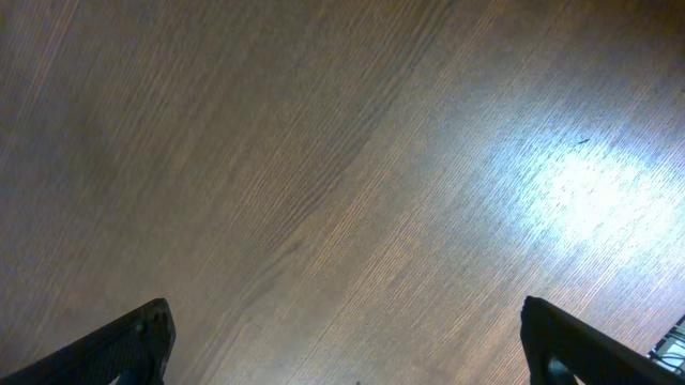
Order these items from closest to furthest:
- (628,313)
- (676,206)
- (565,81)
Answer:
(565,81), (676,206), (628,313)

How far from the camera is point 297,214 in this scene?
13.14 inches

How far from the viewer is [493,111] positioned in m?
0.314

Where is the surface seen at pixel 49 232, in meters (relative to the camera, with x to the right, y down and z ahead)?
(-0.284, 0.041, 0.337)

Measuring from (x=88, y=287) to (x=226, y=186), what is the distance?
0.180 meters

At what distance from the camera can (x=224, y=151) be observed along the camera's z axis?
1.056ft

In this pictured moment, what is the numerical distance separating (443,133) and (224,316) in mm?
283

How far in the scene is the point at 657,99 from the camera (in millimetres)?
312

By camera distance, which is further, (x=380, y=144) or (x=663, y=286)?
(x=663, y=286)

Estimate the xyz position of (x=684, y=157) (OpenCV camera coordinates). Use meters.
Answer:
(0.323, -0.031, 0.322)

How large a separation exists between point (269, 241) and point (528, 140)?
0.860 ft

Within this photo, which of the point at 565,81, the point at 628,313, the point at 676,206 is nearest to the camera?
the point at 565,81

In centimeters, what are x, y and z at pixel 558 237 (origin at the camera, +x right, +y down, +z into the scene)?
(21.5, 4.6, 33.8)

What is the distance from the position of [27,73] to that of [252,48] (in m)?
0.204

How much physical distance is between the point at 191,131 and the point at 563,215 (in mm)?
362

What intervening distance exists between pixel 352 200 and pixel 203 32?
0.655ft

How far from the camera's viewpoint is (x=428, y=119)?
12.44 inches

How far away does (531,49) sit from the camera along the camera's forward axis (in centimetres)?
30.4

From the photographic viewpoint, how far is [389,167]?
325 millimetres

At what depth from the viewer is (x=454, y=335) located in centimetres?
35.9

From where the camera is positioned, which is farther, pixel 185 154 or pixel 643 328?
pixel 643 328

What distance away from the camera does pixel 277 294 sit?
35.0 cm

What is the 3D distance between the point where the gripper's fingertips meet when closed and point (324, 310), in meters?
0.274

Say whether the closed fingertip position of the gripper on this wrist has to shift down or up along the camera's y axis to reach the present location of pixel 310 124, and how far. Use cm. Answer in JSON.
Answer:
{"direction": "up", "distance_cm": 9.6}

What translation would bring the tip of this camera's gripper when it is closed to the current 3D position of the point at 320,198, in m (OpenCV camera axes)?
(-0.018, -0.028, 0.236)

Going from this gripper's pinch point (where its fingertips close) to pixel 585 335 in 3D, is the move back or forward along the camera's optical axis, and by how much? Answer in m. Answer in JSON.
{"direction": "back", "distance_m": 0.024}

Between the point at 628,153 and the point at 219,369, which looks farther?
the point at 219,369
